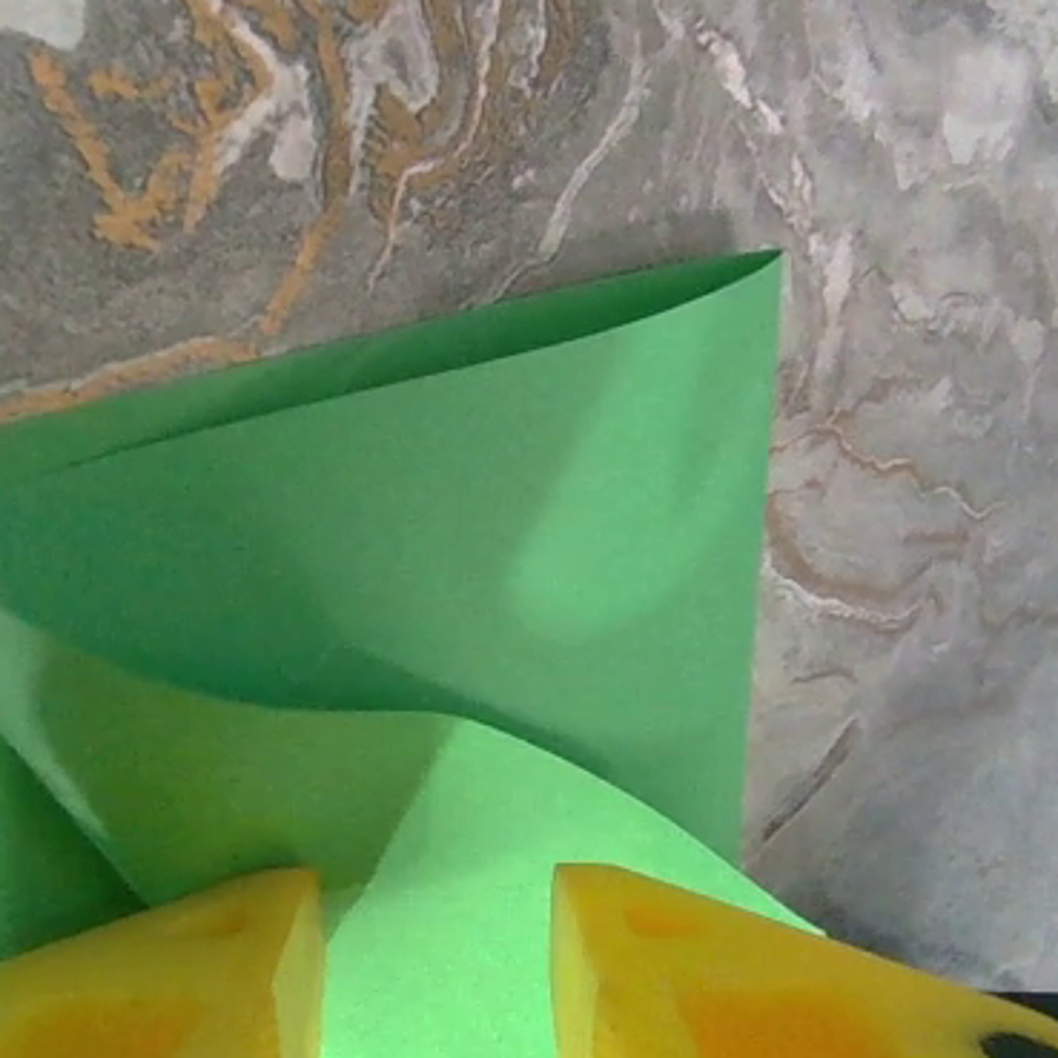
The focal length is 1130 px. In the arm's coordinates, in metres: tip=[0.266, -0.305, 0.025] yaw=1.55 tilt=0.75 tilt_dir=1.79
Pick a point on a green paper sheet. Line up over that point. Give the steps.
Green paper sheet: at (385, 612)
Where the gripper would land: (384, 896)
Error right in the image: about 0.001 m
Error up in the image: about 0.026 m
Image right, in the arm's axes = (cos(yaw), sin(yaw)) = (cos(1.55), sin(1.55)) = (0.021, 1.000)
Image up, in the arm's axes = (-sin(yaw), cos(yaw)) = (-1.000, 0.021)
Move = error right * image right + error up * image up = 0.001 * (0.021, 1.000) + 0.026 * (-1.000, 0.021) = (-0.026, 0.002) m
Goal = tip + move = (0.266, -0.305) + (-0.026, 0.002) = (0.240, -0.303) m
Distance to move = sqrt((-0.026)^2 + 0.002^2) = 0.026 m
Lined up already (within 0.02 m)? 0.026 >= 0.02, so no
